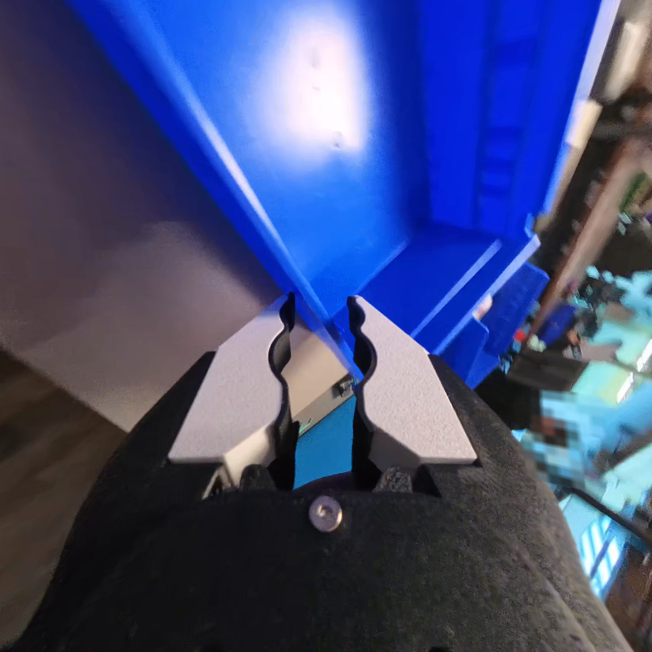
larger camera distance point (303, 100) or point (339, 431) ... Point (339, 431).
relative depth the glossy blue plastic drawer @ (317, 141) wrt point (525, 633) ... 143 mm.
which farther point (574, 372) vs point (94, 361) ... Point (574, 372).
